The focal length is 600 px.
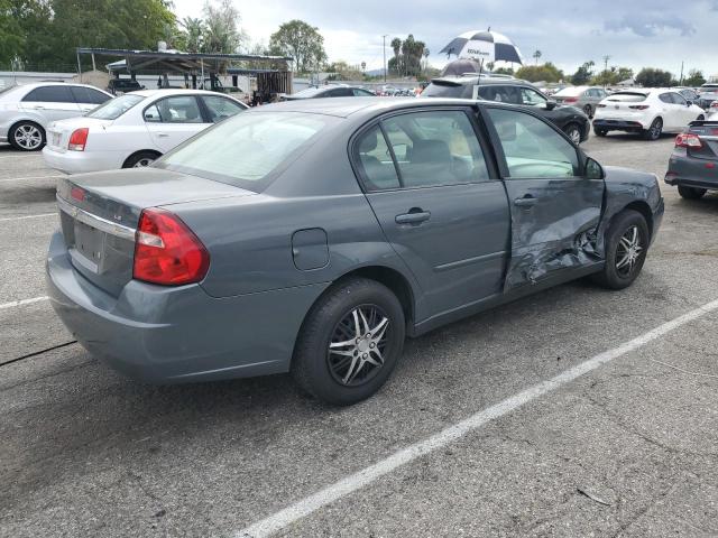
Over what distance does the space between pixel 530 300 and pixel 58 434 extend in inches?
135

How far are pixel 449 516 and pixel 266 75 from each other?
27.9m

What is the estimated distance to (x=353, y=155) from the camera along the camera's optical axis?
3143 millimetres

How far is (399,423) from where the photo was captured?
3.03 metres

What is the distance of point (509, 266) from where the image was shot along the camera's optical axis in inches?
150

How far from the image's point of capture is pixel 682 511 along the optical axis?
7.92ft

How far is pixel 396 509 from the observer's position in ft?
7.93

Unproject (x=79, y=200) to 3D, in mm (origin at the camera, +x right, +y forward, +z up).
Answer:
(-1439, 3061, 355)

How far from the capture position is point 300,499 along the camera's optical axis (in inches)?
97.1

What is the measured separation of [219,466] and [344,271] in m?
1.07

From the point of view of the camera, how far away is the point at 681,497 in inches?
98.4

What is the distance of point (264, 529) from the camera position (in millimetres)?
2295

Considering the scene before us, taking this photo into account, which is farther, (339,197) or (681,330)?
(681,330)

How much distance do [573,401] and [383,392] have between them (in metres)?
1.04

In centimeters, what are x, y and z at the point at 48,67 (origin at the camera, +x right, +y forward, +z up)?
(-2515, 4825, 1632)

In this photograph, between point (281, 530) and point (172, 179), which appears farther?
point (172, 179)

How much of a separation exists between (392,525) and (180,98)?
7932 millimetres

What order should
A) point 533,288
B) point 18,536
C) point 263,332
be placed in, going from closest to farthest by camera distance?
1. point 18,536
2. point 263,332
3. point 533,288

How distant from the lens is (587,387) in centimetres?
340

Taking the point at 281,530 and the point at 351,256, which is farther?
the point at 351,256

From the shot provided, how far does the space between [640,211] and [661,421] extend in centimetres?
243

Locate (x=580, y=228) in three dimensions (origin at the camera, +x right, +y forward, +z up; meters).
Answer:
(1.61, 4.34, 0.30)

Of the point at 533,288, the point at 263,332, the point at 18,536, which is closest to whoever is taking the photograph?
the point at 18,536
